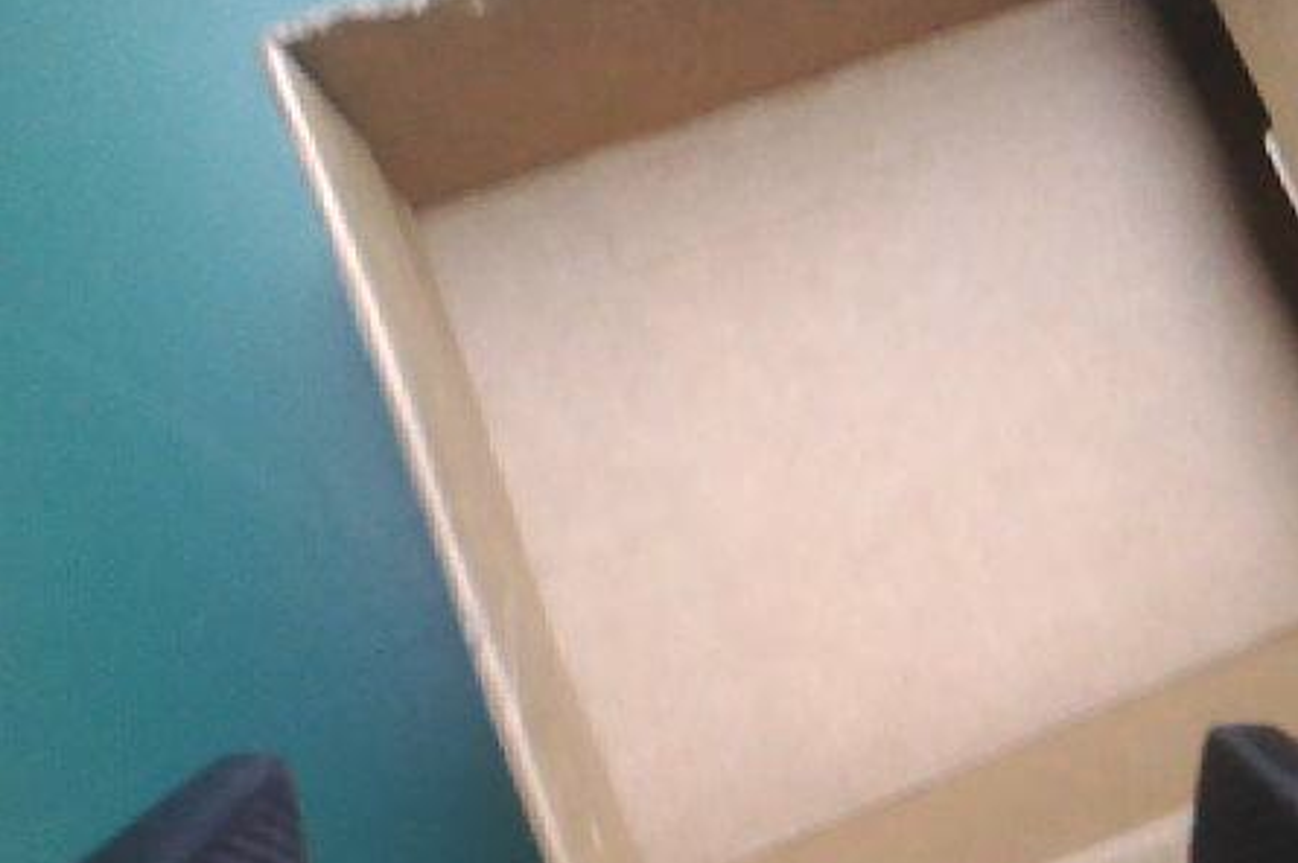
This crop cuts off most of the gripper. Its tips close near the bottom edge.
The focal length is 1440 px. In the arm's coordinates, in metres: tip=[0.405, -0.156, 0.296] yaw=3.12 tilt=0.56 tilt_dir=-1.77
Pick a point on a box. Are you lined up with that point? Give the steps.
Box: at (908, 435)
Where the gripper would land: (638, 782)
Gap right in the image ≈ 0.066 m
Gap up in the image ≈ 0.080 m
Image right, in the arm's axes = (cos(yaw), sin(yaw)) = (cos(3.12), sin(3.12)) = (-1.000, 0.022)
Image up, in the arm's axes = (-sin(yaw), cos(yaw)) = (-0.022, -1.000)
Move = gap right · image right + gap up · image up = 0.066 · (-1.000, 0.022) + 0.080 · (-0.022, -1.000) = (-0.068, -0.079) m
Target = tip + move = (0.405, -0.156) + (-0.068, -0.079) = (0.337, -0.235) m
Length of the move = √((-0.068)² + (-0.079)²) = 0.104 m
Lined up (within 0.02 m)? 0.104 ≥ 0.02, so no
